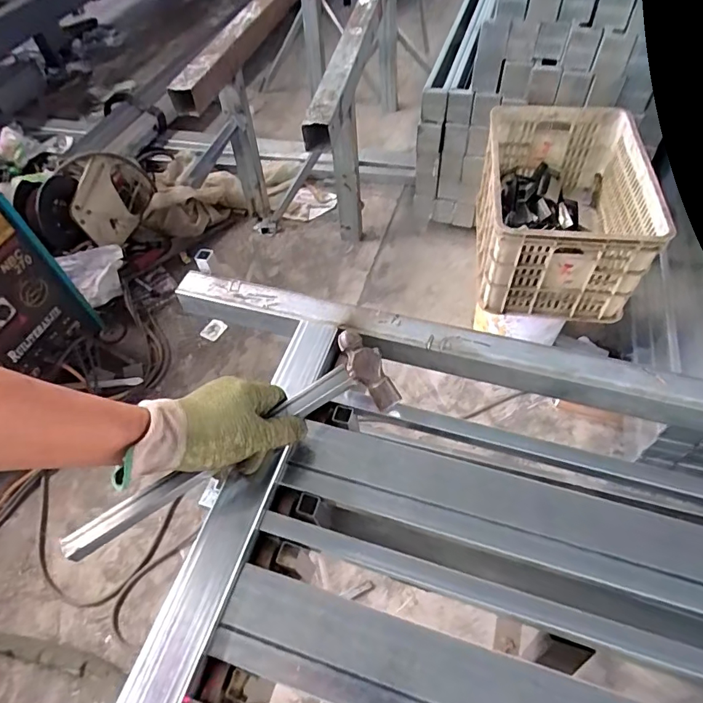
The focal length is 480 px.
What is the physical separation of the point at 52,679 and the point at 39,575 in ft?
0.84

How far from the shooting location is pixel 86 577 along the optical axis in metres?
1.25

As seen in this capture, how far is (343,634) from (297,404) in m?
0.22

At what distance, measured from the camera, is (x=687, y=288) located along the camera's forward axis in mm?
1426

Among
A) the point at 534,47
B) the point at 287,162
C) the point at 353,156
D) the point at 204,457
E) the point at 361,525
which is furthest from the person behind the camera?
the point at 287,162

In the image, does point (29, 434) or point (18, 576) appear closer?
point (29, 434)

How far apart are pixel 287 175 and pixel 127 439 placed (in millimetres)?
2021

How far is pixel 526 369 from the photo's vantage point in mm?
563

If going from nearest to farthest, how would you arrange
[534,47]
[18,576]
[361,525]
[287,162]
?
[361,525] → [18,576] → [534,47] → [287,162]

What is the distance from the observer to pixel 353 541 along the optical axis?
472 millimetres

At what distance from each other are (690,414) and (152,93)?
102.67 inches

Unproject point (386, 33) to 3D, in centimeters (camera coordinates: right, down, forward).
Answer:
(18.1, -162.4, 244.3)

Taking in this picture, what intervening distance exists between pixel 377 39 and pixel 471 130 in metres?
1.18

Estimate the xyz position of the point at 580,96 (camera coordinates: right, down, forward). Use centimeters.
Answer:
(67.8, -75.6, 141.8)

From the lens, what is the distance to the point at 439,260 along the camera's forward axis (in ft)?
6.22

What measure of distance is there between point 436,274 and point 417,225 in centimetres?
29.7

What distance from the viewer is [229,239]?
2027mm

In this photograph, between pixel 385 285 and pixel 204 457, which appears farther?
pixel 385 285

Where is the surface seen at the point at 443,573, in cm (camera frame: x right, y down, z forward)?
(8.7, 21.0, 45.4)

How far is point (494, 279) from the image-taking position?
1.15 meters

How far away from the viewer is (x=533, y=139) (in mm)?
1376

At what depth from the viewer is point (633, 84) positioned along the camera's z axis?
52.42 inches
